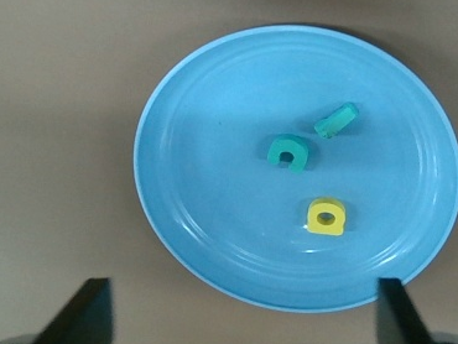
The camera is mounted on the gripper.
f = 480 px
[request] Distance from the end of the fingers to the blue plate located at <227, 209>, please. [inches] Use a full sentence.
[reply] The distance separating the blue plate located at <227, 209> from the fingertips is 6.3 inches.
